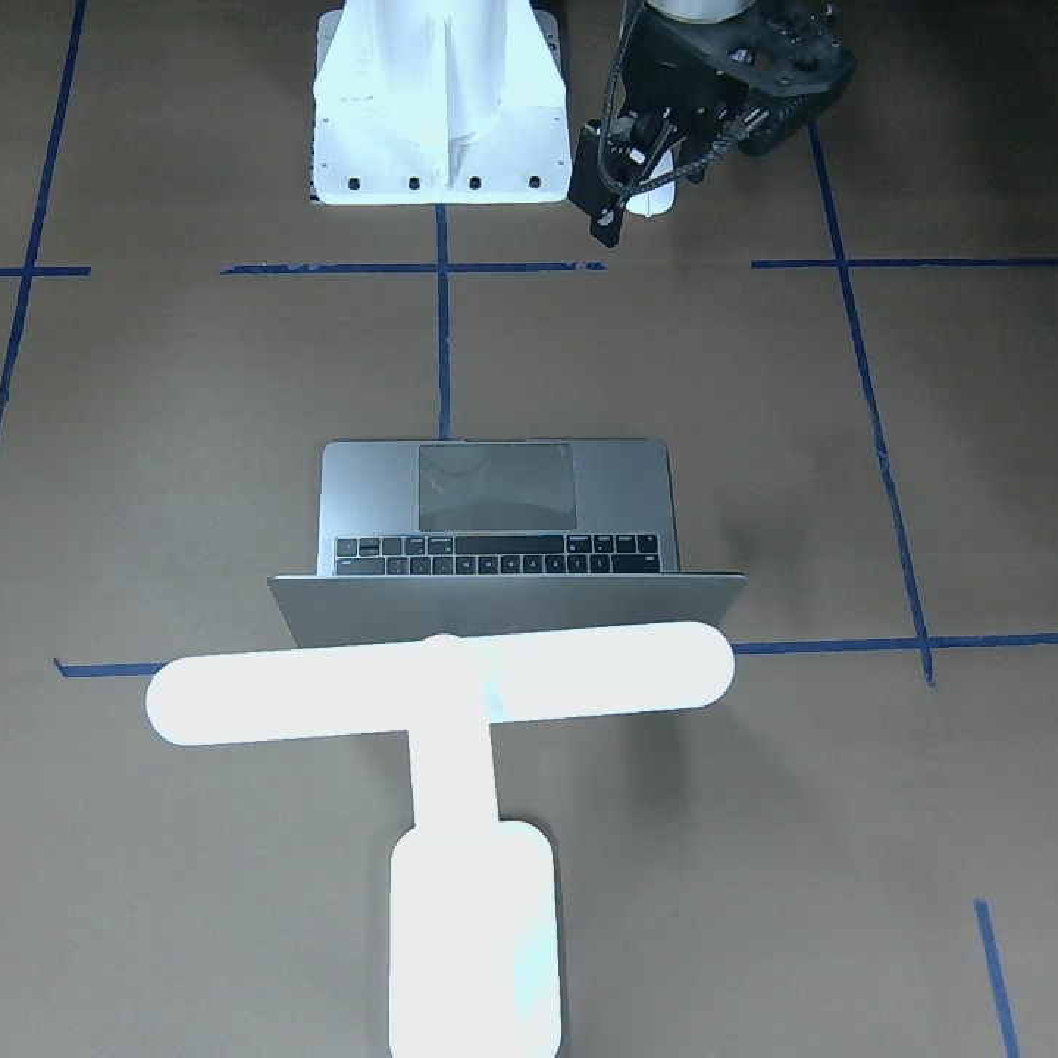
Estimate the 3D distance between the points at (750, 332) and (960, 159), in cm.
34.0
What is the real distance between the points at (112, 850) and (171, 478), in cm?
31.4
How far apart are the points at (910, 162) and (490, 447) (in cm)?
56.9
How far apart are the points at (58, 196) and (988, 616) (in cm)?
96.5
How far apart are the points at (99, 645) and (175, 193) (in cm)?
47.4
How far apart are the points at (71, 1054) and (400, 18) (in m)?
0.88
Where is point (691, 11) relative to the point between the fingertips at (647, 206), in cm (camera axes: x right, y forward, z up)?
0.2, -17.3, 4.8
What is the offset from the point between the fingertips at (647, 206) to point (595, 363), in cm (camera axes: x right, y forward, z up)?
-1.7, 24.8, -6.8
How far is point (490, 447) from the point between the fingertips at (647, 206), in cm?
27.4
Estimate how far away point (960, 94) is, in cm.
112.5
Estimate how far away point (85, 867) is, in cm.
75.7
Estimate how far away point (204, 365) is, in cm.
94.0
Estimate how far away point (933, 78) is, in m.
1.13
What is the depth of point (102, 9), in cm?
112.3
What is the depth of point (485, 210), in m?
1.03
